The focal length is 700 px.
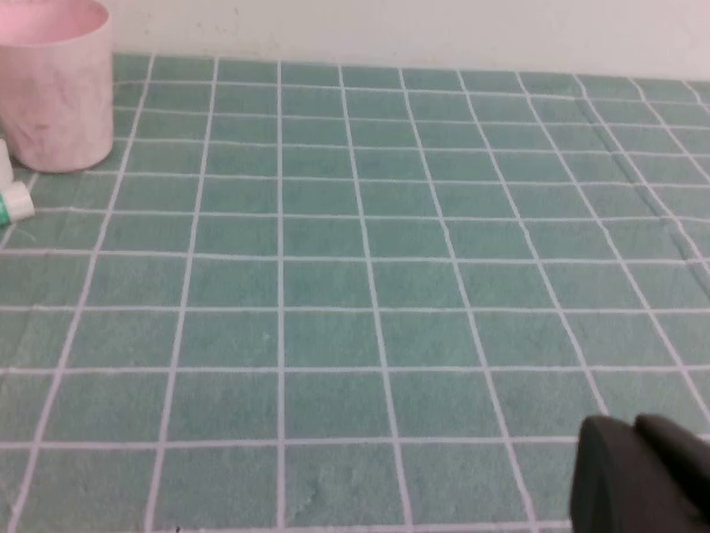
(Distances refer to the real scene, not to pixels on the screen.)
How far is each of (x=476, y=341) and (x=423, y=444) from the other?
7.1 cm

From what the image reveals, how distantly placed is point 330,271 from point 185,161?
0.134 meters

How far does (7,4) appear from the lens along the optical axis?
0.409 meters

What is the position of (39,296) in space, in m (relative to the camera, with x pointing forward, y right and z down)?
(0.355, -0.159, 0.015)

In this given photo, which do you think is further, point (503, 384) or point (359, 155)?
point (359, 155)

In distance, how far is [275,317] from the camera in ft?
1.181

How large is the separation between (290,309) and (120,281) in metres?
0.091

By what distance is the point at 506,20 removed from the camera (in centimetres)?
56.4

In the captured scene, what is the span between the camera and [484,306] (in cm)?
37.9

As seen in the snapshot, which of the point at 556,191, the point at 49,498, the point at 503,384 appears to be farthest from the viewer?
the point at 556,191

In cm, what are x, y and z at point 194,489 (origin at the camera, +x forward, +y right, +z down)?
(28.6, -6.5, 9.1)

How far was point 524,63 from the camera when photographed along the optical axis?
0.592m

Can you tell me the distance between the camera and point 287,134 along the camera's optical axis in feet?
1.594

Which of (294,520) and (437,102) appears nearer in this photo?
(294,520)

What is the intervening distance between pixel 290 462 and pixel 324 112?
288 mm

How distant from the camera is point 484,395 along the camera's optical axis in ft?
1.095

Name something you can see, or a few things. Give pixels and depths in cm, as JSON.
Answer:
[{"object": "pink cup", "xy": [47, 82], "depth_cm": 39.5}]

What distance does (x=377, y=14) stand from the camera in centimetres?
55.2
